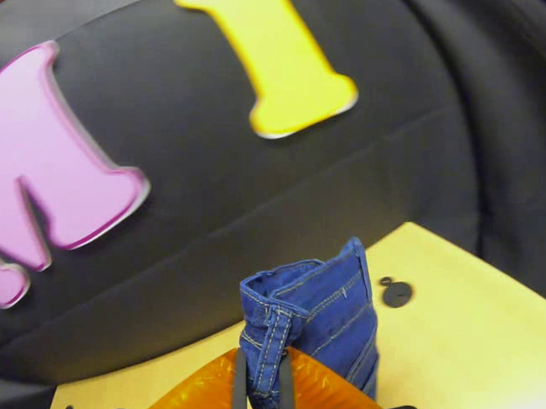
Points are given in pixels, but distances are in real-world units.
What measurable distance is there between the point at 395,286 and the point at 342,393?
327 millimetres

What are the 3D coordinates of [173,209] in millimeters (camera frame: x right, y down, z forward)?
(-123, 6, 315)

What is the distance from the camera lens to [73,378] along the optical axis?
0.350 m

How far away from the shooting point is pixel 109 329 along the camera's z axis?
1.129 ft

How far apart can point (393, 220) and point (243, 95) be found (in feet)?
1.195

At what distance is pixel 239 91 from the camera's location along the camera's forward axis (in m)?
0.297

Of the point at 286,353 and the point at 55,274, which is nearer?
the point at 286,353

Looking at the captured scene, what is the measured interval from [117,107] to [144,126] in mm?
44

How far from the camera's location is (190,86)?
277 millimetres

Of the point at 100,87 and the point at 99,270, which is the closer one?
the point at 100,87

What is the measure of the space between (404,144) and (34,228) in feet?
1.903

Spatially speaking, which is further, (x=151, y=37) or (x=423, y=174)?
(x=423, y=174)

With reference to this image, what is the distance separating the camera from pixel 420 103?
400mm

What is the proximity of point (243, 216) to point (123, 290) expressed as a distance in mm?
215

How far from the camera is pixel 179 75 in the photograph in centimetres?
26.8

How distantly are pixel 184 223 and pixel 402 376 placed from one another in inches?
13.59

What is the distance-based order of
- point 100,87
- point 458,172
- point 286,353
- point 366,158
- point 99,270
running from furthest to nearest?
point 458,172, point 366,158, point 99,270, point 100,87, point 286,353

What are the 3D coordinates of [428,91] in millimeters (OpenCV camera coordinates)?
(288, -245, 399)

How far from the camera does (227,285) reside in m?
0.396

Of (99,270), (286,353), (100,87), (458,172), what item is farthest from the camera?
(458,172)

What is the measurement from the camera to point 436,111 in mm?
419

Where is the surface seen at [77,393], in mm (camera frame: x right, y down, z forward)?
(-504, 538, 380)

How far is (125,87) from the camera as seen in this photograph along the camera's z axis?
250 millimetres
